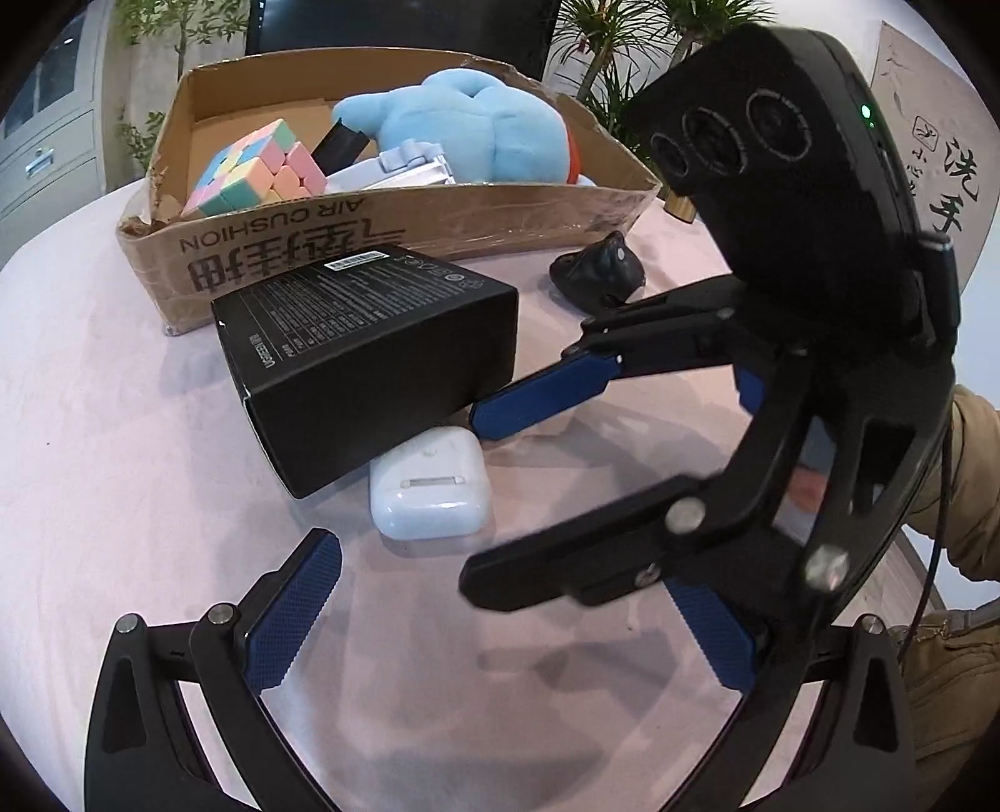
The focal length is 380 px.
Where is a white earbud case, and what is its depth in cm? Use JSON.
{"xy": [430, 491], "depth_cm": 12.0}
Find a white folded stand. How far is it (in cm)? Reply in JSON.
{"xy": [400, 168], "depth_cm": 19.5}
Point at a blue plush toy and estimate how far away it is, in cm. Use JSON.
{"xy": [462, 134], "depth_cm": 20.9}
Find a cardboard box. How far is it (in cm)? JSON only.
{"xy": [400, 230], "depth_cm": 18.3}
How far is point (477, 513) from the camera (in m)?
0.121
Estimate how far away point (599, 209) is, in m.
0.249
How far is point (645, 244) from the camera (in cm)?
39.2
